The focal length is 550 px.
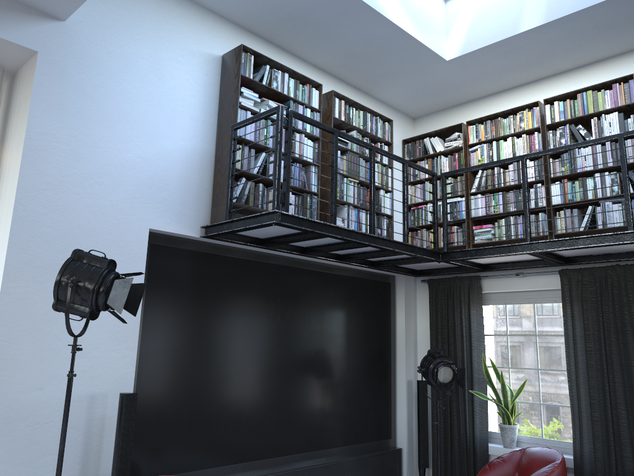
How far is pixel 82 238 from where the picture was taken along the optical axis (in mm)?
3886

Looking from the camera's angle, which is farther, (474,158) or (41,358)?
(474,158)

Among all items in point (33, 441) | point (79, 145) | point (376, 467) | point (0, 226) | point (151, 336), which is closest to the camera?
point (33, 441)

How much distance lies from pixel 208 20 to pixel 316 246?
7.59ft

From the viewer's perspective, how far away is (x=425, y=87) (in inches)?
252

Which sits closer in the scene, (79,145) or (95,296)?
(95,296)

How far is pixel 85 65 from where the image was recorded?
408cm

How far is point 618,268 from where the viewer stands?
16.8ft

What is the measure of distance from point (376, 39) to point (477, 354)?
11.4 ft

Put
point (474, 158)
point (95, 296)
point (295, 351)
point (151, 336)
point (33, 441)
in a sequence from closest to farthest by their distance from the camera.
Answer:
1. point (95, 296)
2. point (33, 441)
3. point (151, 336)
4. point (295, 351)
5. point (474, 158)

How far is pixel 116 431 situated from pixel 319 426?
2.30 meters

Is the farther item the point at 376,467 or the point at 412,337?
the point at 412,337

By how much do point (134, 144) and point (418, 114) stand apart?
4.02 metres

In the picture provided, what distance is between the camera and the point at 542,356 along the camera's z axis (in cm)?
571

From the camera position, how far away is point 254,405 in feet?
16.1

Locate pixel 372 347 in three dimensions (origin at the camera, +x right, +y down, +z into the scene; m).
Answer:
(0.62, 1.48, 6.18)

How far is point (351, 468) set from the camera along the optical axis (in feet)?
18.2

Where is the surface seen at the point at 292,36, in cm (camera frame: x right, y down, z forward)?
(-24, -177, 540)

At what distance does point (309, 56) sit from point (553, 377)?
4152 mm

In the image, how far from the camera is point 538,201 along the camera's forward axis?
18.4ft

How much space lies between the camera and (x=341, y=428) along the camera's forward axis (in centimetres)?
565

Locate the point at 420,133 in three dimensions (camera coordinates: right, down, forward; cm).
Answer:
(135, -108, 717)

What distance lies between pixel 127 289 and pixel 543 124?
15.0 ft
